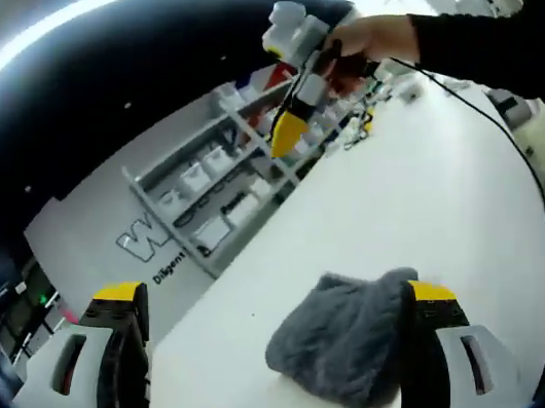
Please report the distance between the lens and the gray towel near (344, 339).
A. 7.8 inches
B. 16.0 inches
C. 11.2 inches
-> A
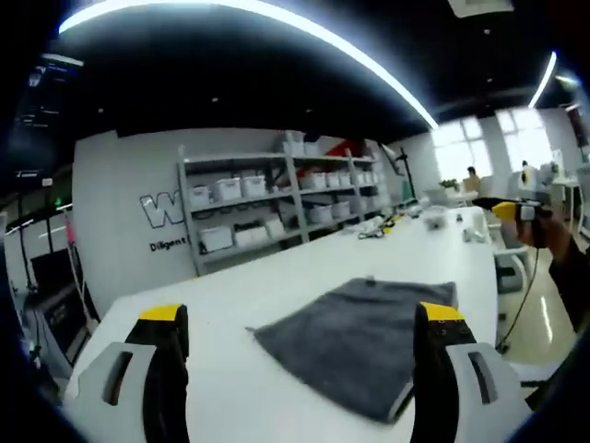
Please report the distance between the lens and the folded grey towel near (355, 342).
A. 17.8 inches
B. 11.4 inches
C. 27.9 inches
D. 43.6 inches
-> B
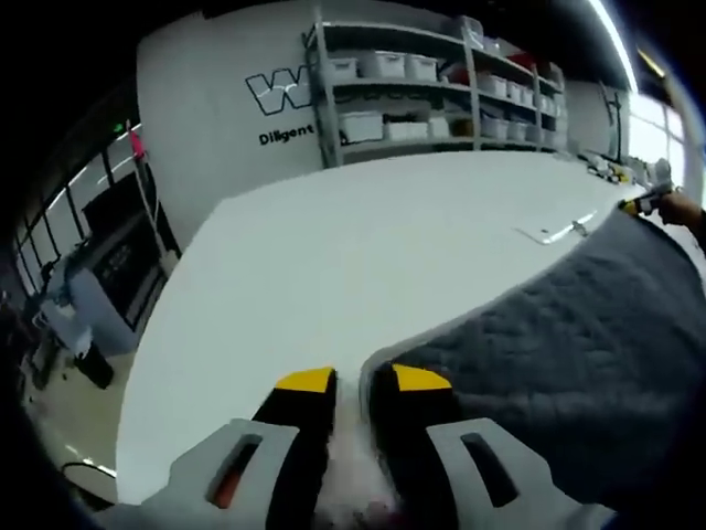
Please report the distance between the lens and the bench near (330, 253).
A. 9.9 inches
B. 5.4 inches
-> A
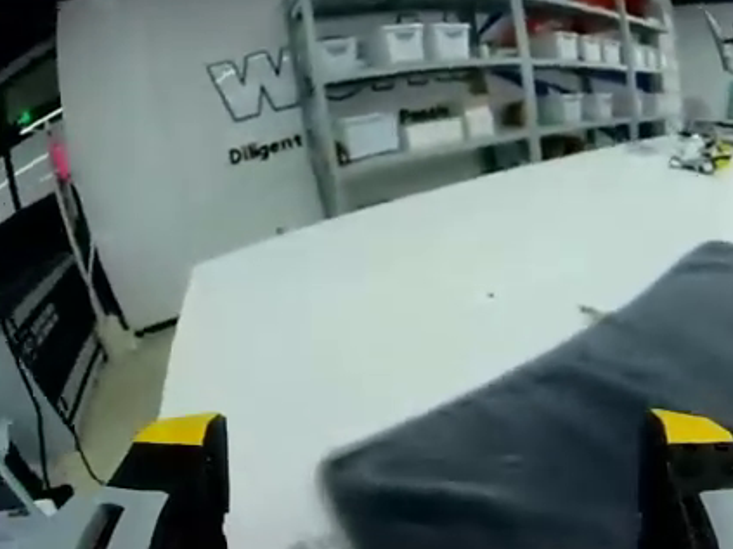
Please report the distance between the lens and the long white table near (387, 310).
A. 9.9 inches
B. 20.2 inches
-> B
